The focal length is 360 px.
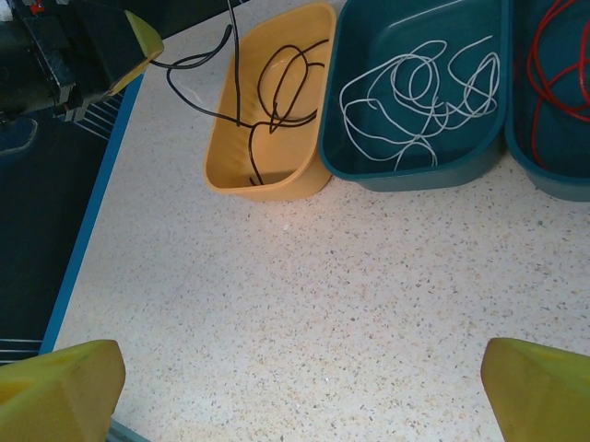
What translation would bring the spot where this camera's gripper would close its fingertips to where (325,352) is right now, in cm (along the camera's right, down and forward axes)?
(2.8, 9.2, 26.3)

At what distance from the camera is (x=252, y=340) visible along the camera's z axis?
1.338 ft

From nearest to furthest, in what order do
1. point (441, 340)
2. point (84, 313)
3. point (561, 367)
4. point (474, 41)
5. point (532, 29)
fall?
point (561, 367) → point (441, 340) → point (532, 29) → point (474, 41) → point (84, 313)

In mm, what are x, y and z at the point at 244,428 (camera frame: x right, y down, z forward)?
(-54, 215, 378)

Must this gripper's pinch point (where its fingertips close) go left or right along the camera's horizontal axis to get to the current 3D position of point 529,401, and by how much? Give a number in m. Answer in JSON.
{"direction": "right", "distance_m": 0.048}

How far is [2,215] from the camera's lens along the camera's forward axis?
0.629 metres

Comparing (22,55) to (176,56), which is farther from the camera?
(176,56)

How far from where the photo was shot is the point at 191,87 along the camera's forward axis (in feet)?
2.126

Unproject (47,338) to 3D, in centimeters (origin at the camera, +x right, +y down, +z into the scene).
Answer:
(-47.2, 21.6, 67.8)

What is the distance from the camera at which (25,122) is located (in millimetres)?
657

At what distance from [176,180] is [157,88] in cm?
25.7

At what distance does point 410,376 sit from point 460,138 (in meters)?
0.222

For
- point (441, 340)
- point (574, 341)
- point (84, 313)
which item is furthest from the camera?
point (84, 313)

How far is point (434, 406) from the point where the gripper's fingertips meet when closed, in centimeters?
25.4

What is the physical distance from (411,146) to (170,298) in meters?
0.373

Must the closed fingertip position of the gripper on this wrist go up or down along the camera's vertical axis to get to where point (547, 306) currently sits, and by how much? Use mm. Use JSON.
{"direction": "down", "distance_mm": 27}

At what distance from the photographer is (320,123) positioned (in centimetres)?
36.3

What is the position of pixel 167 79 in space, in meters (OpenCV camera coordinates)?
(-0.252, -0.284, 0.702)

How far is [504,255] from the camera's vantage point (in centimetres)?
29.7

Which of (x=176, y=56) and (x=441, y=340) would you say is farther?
(x=176, y=56)

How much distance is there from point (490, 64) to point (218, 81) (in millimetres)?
423

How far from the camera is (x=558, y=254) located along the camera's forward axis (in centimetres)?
27.7

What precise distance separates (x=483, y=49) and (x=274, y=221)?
0.944ft

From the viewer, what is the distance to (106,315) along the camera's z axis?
1.884 ft

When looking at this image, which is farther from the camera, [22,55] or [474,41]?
[474,41]

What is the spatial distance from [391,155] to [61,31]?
29.6 cm

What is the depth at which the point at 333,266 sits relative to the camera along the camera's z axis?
38.1 cm
